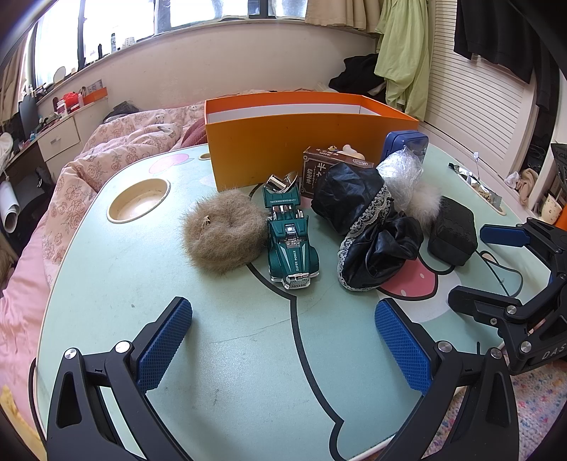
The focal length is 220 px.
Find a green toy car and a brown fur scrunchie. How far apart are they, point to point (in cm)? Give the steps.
Green toy car: pixel (292, 260), depth ≈ 11.8 cm
Brown fur scrunchie: pixel (225, 231), depth ≈ 11.9 cm
Difference in the image plane ≈ 4.1 cm
Depth difference = 11.9 − 11.8 = 0.1 cm
Straight-line distance = √(difference in the image plane² + depth difference²) = √(4.1² + 0.1²) = 4.1 cm
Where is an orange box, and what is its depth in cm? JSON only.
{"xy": [258, 136], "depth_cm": 16.9}
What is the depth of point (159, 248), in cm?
14.7
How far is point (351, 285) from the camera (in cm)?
12.0
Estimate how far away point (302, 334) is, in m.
0.11
